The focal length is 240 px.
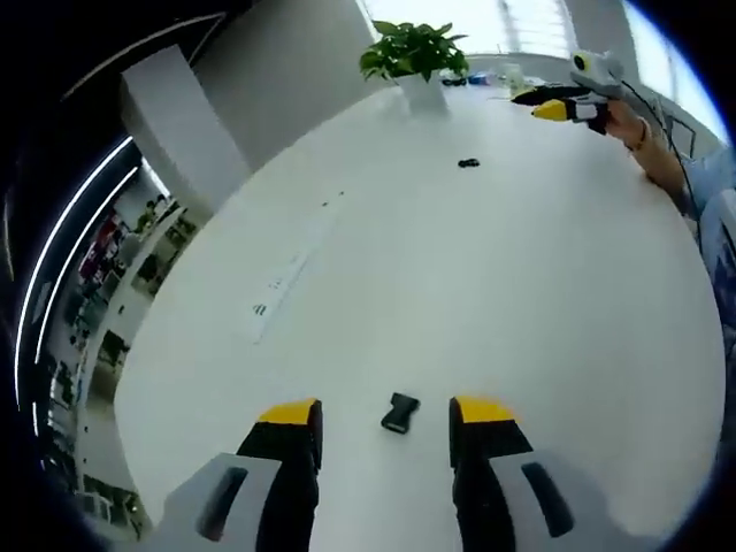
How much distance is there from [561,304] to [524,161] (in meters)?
0.255

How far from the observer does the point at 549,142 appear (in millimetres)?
309

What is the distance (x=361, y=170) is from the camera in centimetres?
41.5

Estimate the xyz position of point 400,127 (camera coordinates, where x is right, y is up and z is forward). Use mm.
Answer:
(57, 413, 525)

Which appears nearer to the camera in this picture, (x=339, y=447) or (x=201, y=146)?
(x=339, y=447)

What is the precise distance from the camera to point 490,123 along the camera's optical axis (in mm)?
410

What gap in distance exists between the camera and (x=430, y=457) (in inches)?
5.34

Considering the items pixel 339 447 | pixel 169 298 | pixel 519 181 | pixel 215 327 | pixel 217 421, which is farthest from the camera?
pixel 169 298

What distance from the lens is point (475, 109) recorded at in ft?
1.628

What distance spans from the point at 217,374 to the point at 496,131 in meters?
0.624

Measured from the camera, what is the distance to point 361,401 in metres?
0.176

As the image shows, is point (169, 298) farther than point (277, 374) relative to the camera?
Yes

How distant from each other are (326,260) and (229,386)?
7.57 inches

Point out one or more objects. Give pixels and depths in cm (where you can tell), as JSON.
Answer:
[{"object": "potted plant", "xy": [412, 52]}, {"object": "white bench", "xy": [541, 289], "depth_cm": 17.7}]

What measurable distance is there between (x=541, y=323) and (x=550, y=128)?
0.483 m

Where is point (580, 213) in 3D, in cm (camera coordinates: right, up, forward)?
(23.8, 8.8, 20.4)

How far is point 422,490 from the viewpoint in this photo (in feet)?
0.400

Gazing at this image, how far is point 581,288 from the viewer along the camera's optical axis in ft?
0.531
